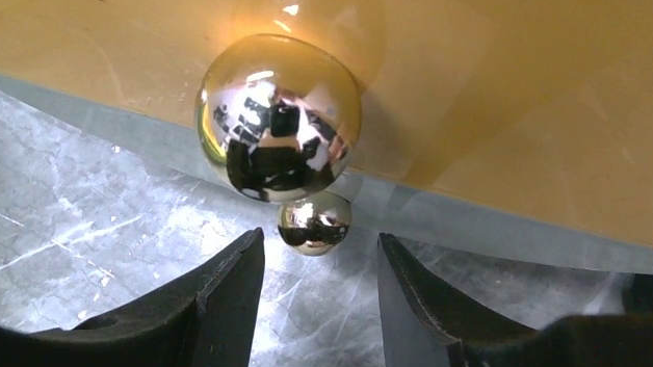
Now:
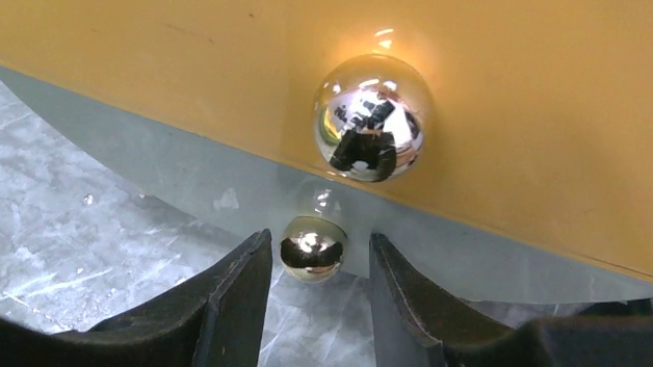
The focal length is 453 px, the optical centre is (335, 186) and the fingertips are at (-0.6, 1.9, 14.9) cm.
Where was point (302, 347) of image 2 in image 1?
[326, 291]
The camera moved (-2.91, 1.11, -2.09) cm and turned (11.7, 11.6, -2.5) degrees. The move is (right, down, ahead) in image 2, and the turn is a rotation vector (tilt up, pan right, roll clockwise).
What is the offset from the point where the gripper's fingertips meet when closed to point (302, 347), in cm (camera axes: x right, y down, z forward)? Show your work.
Same point in image 1: (326, 291)
Lens distortion: small
Without the rotation = (326, 291) rotated by (-11.7, -11.6, 2.5) degrees = (221, 397)
Disparity in x = 221 − 302 = -81 px
Pixels from centre = 221 − 335 = -114 px
Depth = (focal length × move right − pixels from centre × move ahead) ÷ disparity = (453 × (-2.91) − (-114) × (-2.09)) ÷ (-81) = (-1318.23 − 238.26) ÷ (-81) = -1556.49 ÷ (-81) = 19.2 cm
Right of the camera = (x − centre x) × depth ÷ focal length = (302 − 335) × 19.2 ÷ 453 = -1.4 cm
Down from the camera = (y − centre y) × depth ÷ focal length = (347 − 186) × 19.2 ÷ 453 = 6.8 cm
From the fingertips = (right, down, depth) − fingertips = (-1.4, 6.8, 19.2) − (-0.6, 1.9, 14.9) = (-0.8, 4.9, 4.3) cm
Is that point where the fingertips would close? no
